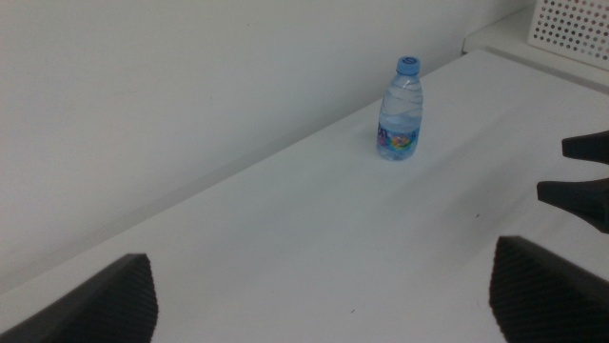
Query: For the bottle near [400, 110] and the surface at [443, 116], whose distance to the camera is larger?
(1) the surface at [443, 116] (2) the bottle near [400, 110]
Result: (1)
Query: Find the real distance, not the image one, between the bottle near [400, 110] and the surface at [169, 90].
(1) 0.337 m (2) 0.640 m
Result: (1)
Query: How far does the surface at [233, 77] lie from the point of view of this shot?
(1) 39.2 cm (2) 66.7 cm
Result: (2)
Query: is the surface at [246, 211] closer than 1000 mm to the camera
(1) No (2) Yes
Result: (2)
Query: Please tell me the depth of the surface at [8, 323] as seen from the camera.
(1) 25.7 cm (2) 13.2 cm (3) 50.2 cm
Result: (3)
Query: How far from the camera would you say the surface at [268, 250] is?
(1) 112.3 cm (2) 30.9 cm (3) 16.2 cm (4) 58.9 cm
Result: (4)
